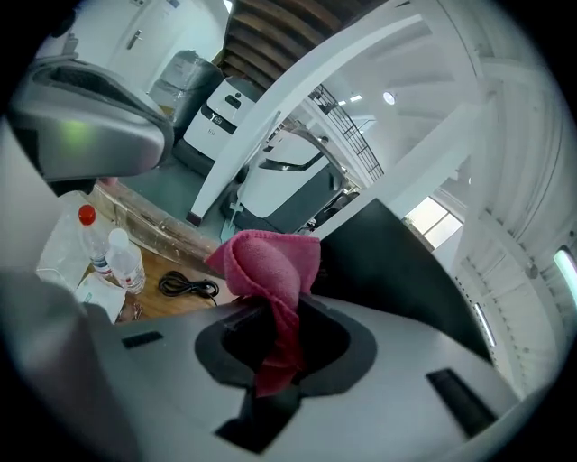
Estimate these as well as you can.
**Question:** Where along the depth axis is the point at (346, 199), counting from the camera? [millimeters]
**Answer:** I'd estimate 1827 mm.

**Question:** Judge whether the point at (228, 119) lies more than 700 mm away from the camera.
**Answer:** yes

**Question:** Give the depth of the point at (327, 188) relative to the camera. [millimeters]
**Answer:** About 1104 mm from the camera.

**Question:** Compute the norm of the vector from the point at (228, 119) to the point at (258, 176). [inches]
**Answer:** About 27.6 in.

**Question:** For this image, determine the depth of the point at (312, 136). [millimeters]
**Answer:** It's about 910 mm away.

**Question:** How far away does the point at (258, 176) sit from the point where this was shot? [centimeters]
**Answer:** Maybe 105.7 cm.

